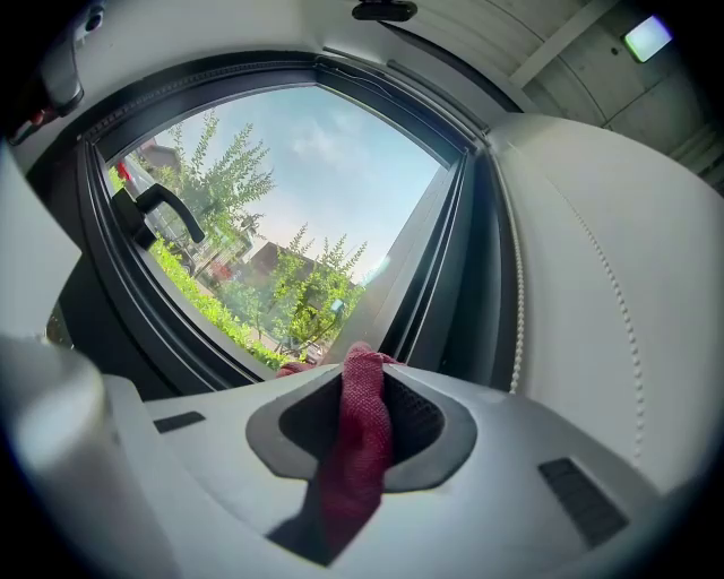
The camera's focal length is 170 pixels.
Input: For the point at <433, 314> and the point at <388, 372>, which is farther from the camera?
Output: the point at <433, 314>
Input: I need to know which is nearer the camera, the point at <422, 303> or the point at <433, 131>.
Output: the point at <422, 303>
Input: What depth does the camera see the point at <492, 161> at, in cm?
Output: 36.1 cm
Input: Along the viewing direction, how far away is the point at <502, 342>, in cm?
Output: 11.2 cm
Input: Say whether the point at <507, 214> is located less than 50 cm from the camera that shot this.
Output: yep
